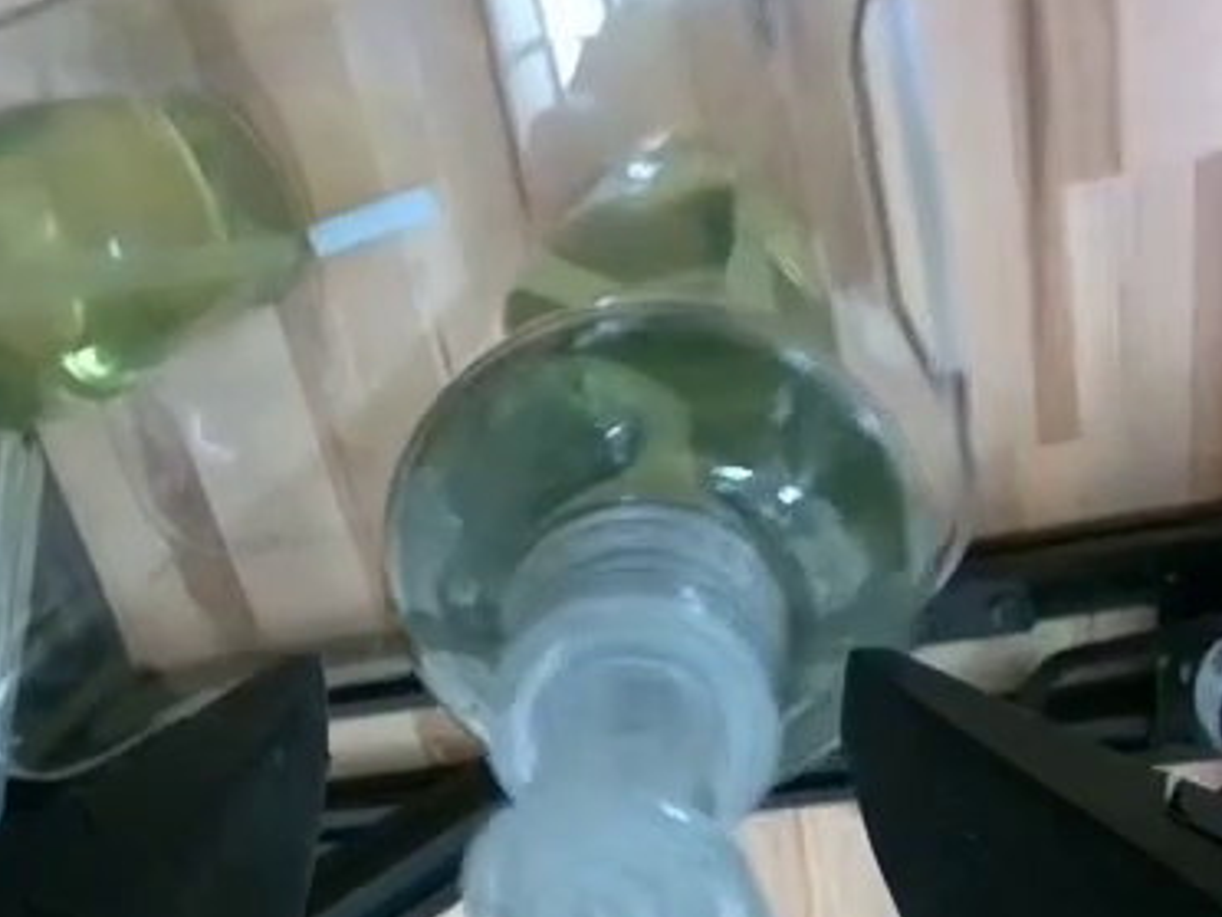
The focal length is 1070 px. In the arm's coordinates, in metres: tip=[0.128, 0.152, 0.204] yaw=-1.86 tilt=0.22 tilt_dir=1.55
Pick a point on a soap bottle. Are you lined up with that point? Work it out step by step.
Soap bottle: at (652, 517)
Where the gripper would land: (612, 707)
Offset right in the picture ≈ 0.001 m
Offset up in the picture ≈ 0.012 m
Picture right, in the arm's axes = (cos(yaw), sin(yaw)) = (cos(-1.86), sin(-1.86)) = (-0.285, -0.958)
Picture up, in the arm's axes = (-sin(yaw), cos(yaw)) = (0.958, -0.285)
Move = offset right × picture right + offset up × picture up = 0.001 × (-0.285, -0.958) + 0.012 × (0.958, -0.285) = (0.011, -0.004) m
Goal = tip + move = (0.128, 0.152) + (0.011, -0.004) = (0.139, 0.148) m
Length of the move = √(0.011² + (-0.004)²) = 0.012 m
Lined up (within 0.02 m)? 0.012 < 0.02, so yes
